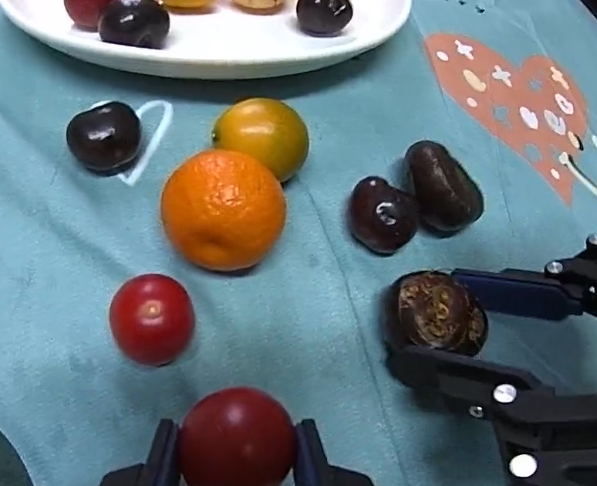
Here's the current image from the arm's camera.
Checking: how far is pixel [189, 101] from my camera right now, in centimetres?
21.9 centimetres

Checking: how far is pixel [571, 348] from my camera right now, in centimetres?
21.5 centimetres

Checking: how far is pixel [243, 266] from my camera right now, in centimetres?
17.5 centimetres

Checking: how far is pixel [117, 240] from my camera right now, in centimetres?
17.8 centimetres

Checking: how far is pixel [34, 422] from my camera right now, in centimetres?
13.9 centimetres

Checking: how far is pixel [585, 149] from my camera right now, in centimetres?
29.7 centimetres

